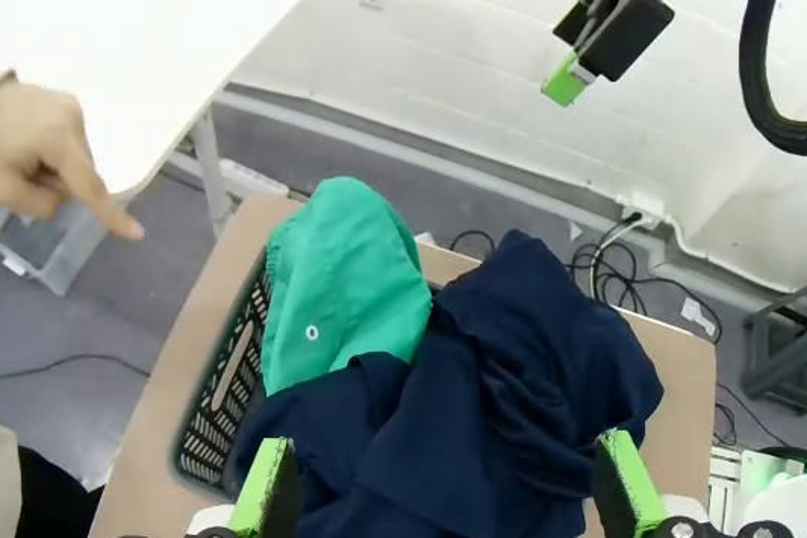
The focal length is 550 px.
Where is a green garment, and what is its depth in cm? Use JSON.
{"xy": [345, 290], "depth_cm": 37.0}
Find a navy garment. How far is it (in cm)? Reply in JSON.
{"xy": [495, 426], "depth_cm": 33.6}
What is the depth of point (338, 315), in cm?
36.7
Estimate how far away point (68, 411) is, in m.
1.177
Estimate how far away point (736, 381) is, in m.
1.703
